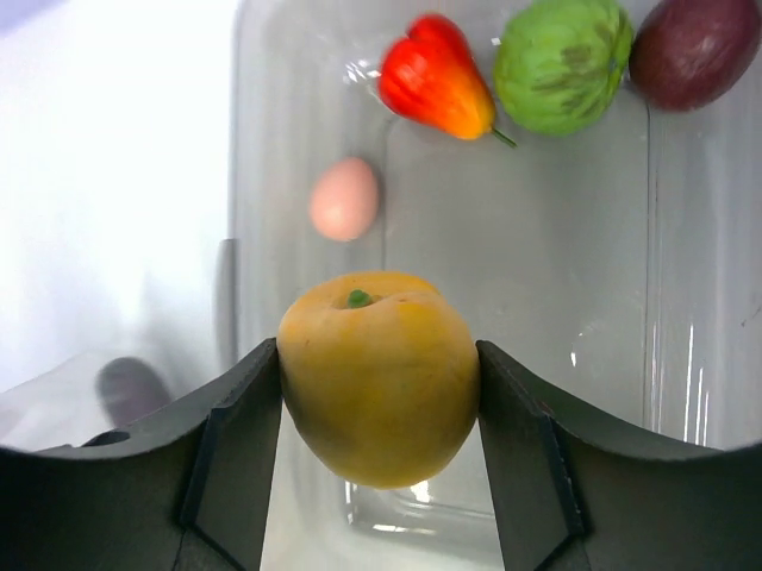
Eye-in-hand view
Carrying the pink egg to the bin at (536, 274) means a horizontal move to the right in the frame.
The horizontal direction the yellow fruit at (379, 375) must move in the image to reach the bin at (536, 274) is right.
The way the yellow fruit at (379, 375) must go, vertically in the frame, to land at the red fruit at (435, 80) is up.
